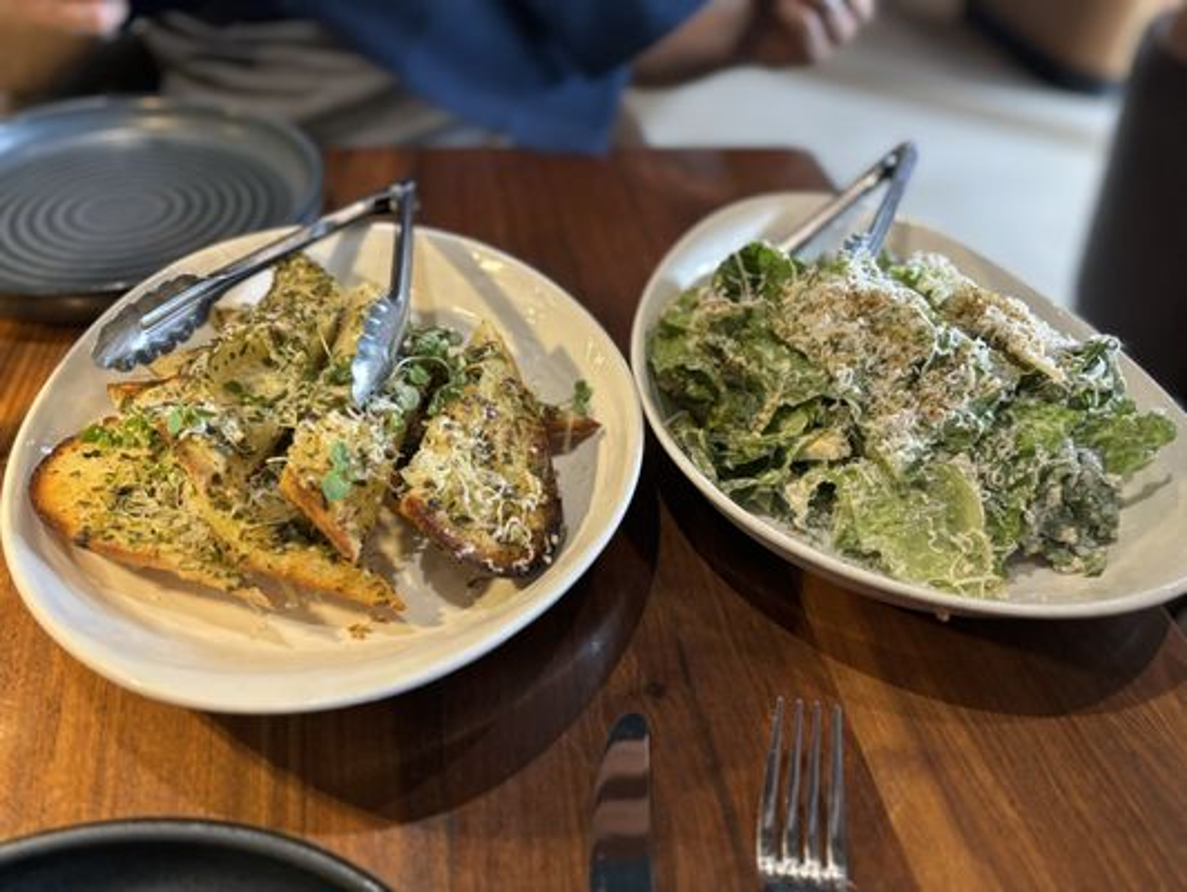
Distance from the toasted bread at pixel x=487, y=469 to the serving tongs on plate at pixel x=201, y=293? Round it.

roughly 0.17 m

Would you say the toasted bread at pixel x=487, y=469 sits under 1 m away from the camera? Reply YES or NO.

YES

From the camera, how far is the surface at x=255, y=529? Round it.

roughly 0.62 m

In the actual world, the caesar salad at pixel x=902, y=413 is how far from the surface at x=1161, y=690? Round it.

roughly 0.16 m

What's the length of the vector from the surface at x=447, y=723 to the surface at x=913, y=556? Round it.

roughly 0.21 m

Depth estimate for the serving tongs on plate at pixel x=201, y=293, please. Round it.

roughly 0.71 m

